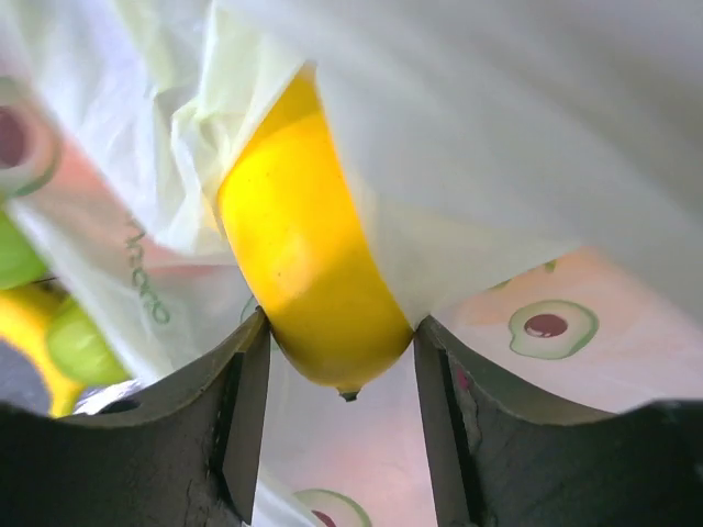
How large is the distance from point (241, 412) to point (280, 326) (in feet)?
0.115

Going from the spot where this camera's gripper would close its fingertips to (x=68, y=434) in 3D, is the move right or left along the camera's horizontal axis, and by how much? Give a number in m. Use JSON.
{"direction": "left", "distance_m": 0.026}

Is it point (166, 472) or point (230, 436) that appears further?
point (230, 436)

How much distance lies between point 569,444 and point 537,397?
3.3 centimetres

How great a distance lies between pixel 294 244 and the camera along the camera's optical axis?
12.4cm

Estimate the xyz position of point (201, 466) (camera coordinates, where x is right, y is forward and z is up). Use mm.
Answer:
(-27, 77, -36)

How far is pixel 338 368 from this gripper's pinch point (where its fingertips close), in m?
0.017

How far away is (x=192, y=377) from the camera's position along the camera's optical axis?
0.091 meters

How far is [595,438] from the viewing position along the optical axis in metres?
0.043

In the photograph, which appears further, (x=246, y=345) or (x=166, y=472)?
(x=246, y=345)

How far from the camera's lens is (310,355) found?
0.134 meters

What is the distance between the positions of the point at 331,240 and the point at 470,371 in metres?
0.055

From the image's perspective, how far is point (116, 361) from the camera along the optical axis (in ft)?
0.821

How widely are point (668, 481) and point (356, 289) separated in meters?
0.097

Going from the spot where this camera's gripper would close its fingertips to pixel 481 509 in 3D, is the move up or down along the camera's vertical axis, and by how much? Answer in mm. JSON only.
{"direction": "down", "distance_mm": 24}

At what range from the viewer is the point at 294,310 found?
128mm

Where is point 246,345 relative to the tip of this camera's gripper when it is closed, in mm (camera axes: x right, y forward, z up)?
(-25, -37, 0)

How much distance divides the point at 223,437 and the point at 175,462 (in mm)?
25

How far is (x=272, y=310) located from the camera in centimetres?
13.1

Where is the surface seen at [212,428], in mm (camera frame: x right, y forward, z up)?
(-26, 82, -32)

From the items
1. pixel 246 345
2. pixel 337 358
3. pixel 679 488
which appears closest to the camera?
pixel 679 488

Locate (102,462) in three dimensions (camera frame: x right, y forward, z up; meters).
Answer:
(-0.028, 0.049, -0.023)

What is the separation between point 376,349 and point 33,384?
1.123 feet

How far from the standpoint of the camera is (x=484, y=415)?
2.90 inches

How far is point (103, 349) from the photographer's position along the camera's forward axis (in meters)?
0.248

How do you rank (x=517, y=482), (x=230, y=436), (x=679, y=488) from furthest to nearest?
1. (x=230, y=436)
2. (x=517, y=482)
3. (x=679, y=488)

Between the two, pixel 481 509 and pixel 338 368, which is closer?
pixel 481 509
